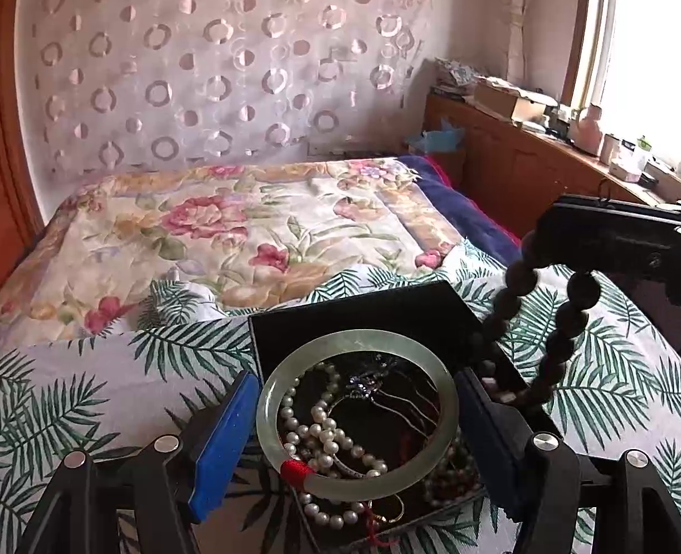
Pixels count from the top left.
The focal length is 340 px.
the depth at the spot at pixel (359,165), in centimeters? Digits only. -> 128.0
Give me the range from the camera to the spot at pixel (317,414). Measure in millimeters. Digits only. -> 175
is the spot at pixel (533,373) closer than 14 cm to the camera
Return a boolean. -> False
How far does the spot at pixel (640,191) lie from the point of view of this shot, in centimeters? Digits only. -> 89.9
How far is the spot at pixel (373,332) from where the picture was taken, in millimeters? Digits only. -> 132
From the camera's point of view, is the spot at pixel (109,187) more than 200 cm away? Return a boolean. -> False
